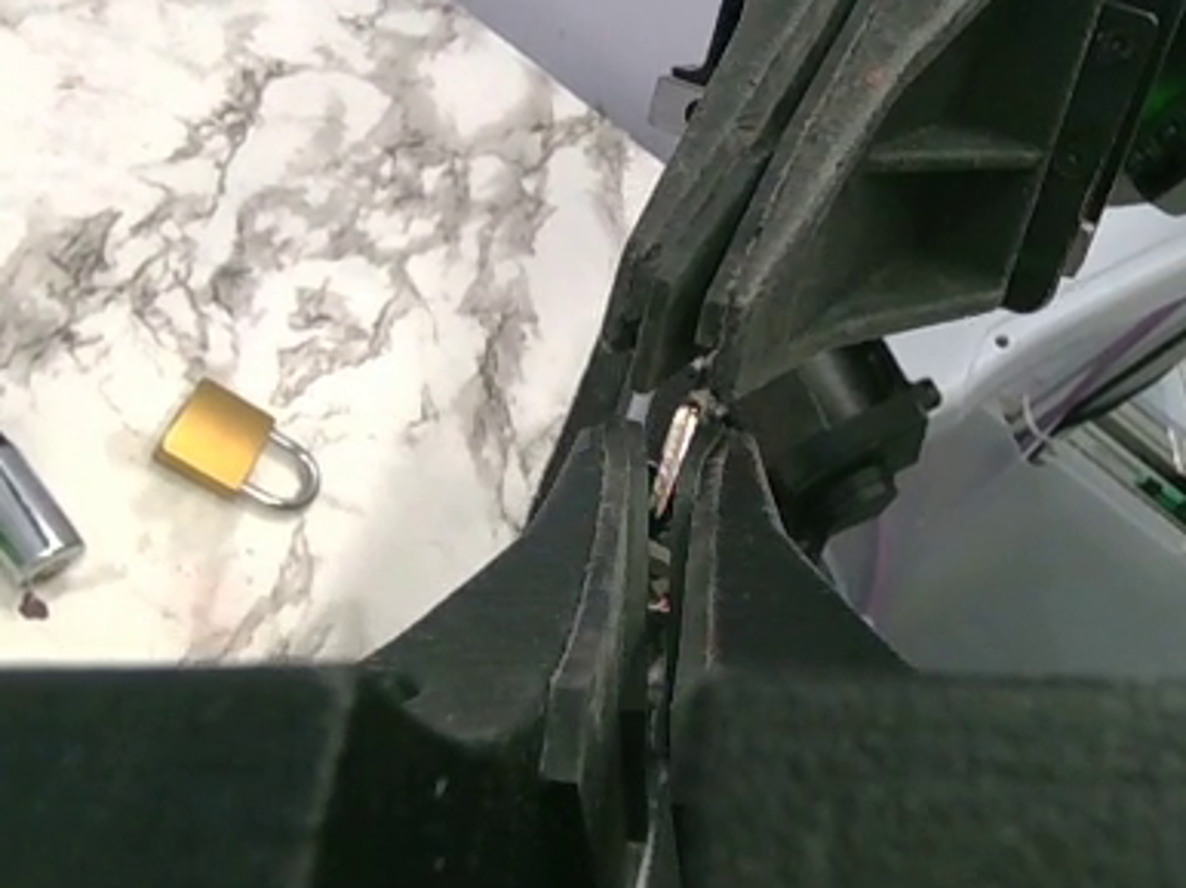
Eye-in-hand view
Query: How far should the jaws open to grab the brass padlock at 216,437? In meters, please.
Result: Maybe 0.034m.
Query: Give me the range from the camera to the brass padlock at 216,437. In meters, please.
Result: Approximately 0.433m.
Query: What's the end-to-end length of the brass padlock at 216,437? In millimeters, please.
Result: 59mm.
